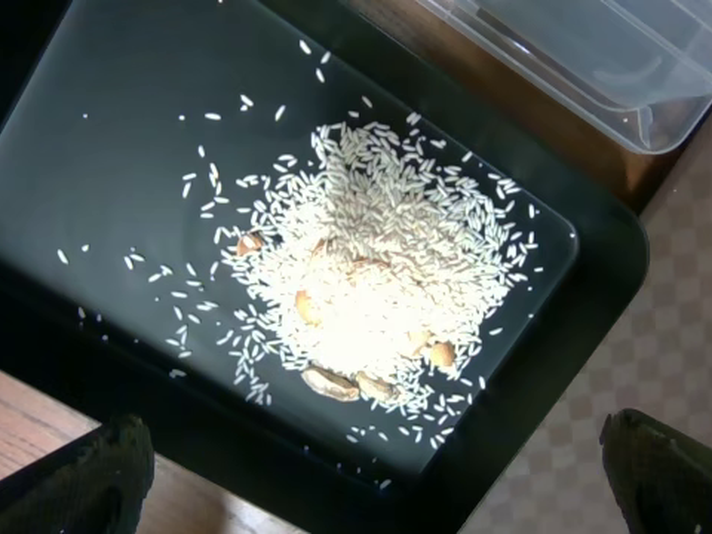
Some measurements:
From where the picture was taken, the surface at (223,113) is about 0.211 meters away.
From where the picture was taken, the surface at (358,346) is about 0.228 meters away.
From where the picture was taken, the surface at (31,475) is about 0.069 meters away.
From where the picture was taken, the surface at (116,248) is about 0.220 meters away.
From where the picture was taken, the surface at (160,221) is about 0.218 meters away.
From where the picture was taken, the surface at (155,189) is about 0.216 meters away.
